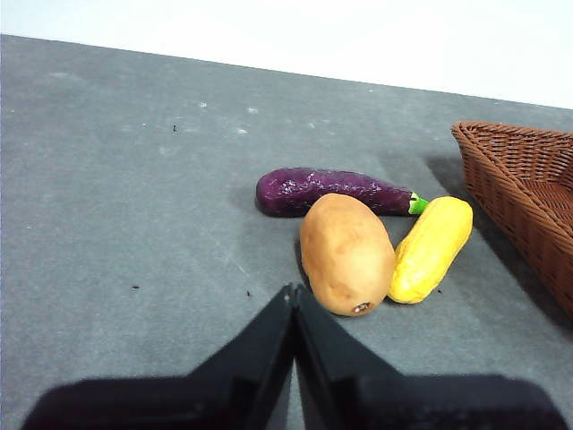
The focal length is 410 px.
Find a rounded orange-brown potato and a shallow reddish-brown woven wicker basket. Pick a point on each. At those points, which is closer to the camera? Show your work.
Rounded orange-brown potato: pixel (346, 251), depth ≈ 24.7 cm
Shallow reddish-brown woven wicker basket: pixel (535, 201), depth ≈ 32.3 cm
Compare the depths: 24.7 < 32.3
Closer: rounded orange-brown potato
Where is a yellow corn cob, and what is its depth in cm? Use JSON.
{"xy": [440, 232], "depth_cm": 30.6}
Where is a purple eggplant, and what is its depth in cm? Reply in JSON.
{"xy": [287, 192], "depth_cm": 33.3}
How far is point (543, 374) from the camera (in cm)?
26.1
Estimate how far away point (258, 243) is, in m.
0.320
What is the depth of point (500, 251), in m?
0.368
